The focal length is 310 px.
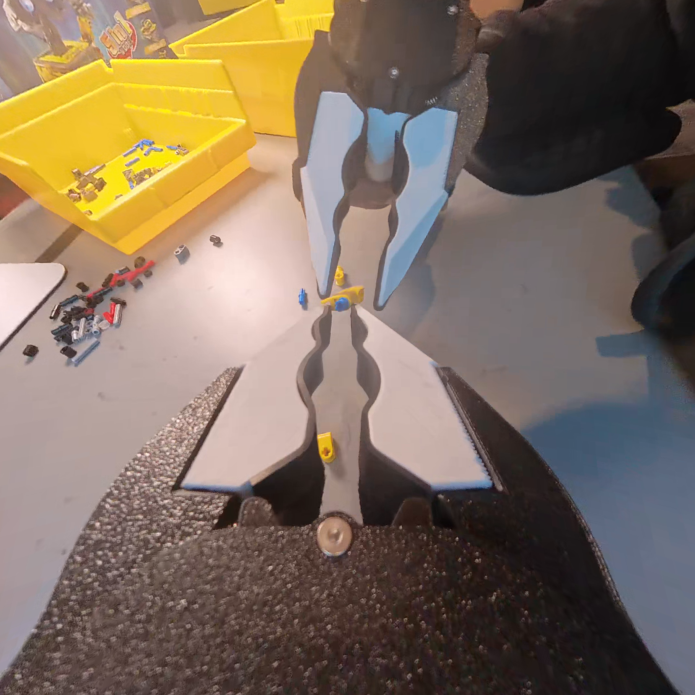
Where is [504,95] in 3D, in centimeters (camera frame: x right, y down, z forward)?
(12.2, -19.8, 23.8)

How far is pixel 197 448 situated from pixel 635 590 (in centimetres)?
17.7

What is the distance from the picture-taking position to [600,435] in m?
0.160

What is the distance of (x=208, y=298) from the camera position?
26.6cm

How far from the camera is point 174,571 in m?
0.048

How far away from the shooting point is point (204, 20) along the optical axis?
0.735 metres

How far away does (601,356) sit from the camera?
0.182 m

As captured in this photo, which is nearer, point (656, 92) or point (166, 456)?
point (166, 456)

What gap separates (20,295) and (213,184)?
230mm

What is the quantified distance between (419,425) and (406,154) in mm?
137

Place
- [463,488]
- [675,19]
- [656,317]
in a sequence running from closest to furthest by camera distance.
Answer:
[463,488] → [656,317] → [675,19]

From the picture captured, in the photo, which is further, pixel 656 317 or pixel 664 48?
pixel 664 48

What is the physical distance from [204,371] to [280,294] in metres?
0.085

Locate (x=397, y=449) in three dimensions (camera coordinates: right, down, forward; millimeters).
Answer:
(11, 23, 72)

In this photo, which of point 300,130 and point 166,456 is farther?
point 300,130

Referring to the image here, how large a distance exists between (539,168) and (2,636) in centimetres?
46.0

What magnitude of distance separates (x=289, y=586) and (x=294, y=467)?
0.024 m

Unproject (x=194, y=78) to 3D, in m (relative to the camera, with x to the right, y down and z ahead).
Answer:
(-0.176, -0.308, 0.342)

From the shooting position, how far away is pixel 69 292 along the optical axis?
30.4 centimetres

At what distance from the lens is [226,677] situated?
0.128ft

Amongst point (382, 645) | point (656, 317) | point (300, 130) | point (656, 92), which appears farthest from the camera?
point (656, 92)

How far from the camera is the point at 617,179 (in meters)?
0.263

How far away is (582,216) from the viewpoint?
0.246m
